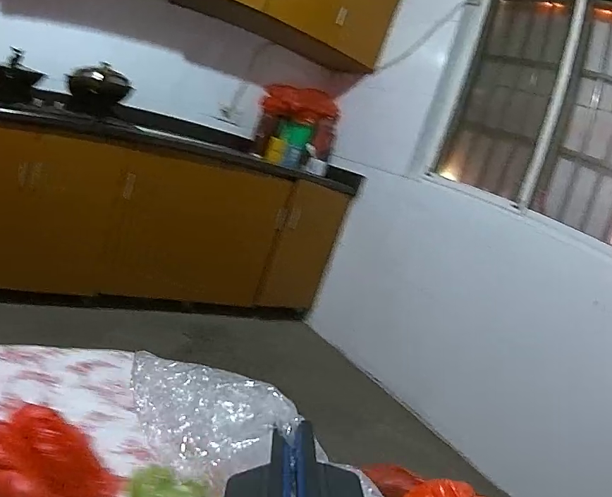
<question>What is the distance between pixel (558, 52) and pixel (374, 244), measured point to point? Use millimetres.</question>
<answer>1368mm</answer>
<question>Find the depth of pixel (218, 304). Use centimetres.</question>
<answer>217.3cm</answer>
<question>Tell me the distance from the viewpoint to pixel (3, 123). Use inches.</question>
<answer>48.8in</answer>
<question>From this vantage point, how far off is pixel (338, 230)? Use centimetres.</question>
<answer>228.1cm</answer>
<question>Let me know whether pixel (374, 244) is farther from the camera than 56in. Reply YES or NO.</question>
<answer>YES</answer>
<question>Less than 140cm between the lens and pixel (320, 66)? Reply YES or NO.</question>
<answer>NO</answer>
